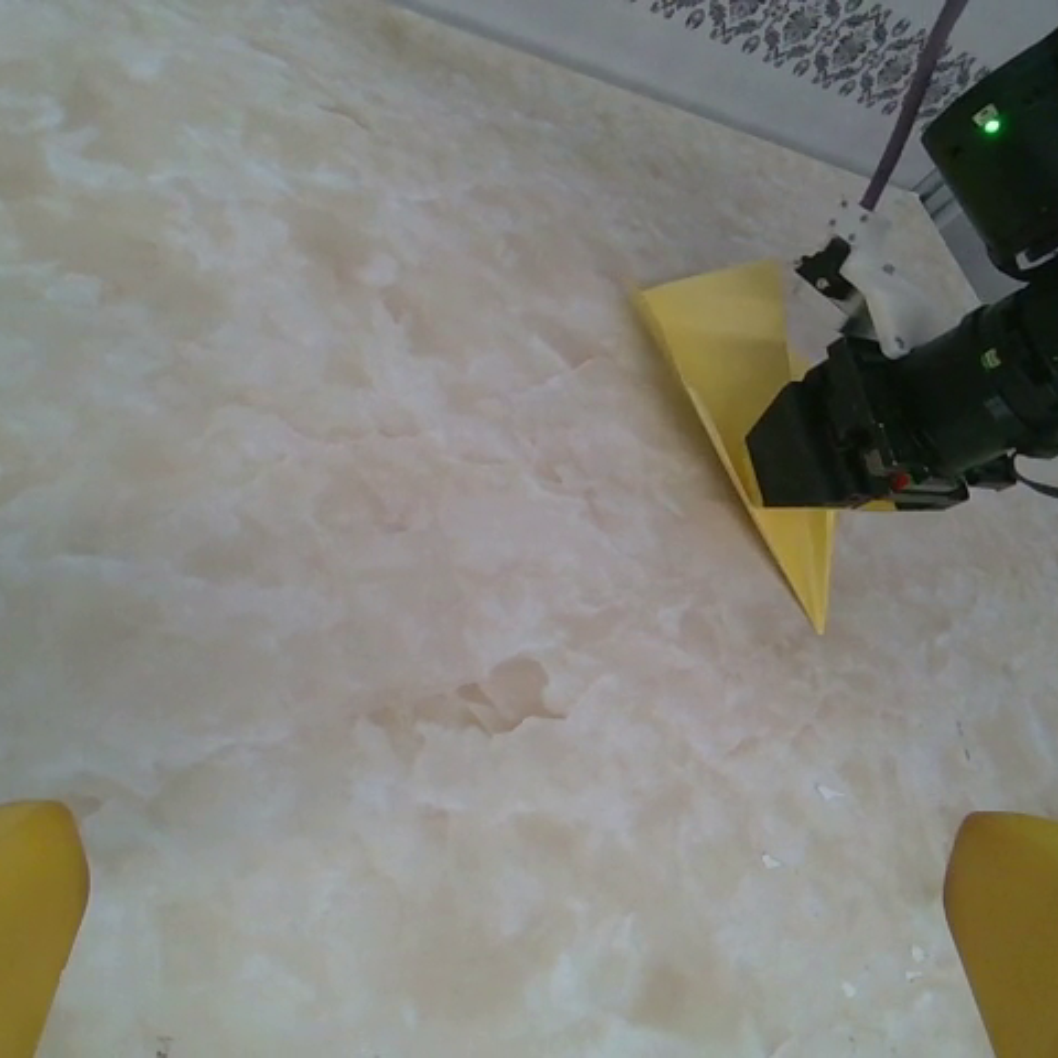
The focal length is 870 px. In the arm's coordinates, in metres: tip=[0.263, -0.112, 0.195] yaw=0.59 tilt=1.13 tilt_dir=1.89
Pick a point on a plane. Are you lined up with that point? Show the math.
Plane: pixel (724, 353)
Spot straight below the gripper: (163, 1012)
Offset right in the picture ~ 0.207 m
Offset up in the picture ~ 0.314 m
Picture right, in the arm's axes = (cos(yaw), sin(yaw)) = (cos(0.59), sin(0.59)) = (0.831, 0.556)
Picture up, in the arm's axes = (-sin(yaw), cos(yaw)) = (-0.556, 0.831)
Move = offset right * picture right + offset up * picture up = 0.207 * (0.831, 0.556) + 0.314 * (-0.556, 0.831) = (-0.003, 0.376) m
Goal = tip + move = (0.263, -0.112) + (-0.003, 0.376) = (0.260, 0.264) m
Length of the move = sqrt((-0.003)**2 + 0.376**2) = 0.376 m
Lined up (within 0.02 m)? 0.376 >= 0.02, so no
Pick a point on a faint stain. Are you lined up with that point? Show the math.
Faint stain: pixel (501, 695)
Spot straight below the gripper: (163, 1012)
Offset right in the picture ~ 0.096 m
Offset up in the picture ~ 0.110 m
Picture right, in the arm's axes = (cos(yaw), sin(yaw)) = (cos(0.59), sin(0.59)) = (0.831, 0.556)
Picture up, in the arm's axes = (-sin(yaw), cos(yaw)) = (-0.556, 0.831)
Move = offset right * picture right + offset up * picture up = 0.096 * (0.831, 0.556) + 0.110 * (-0.556, 0.831) = (0.019, 0.145) m
Goal = tip + move = (0.263, -0.112) + (0.019, 0.145) = (0.282, 0.033) m
Length of the move = sqrt(0.019**2 + 0.145**2) = 0.146 m
Lined up (within 0.02 m)? 0.146 >= 0.02, so no
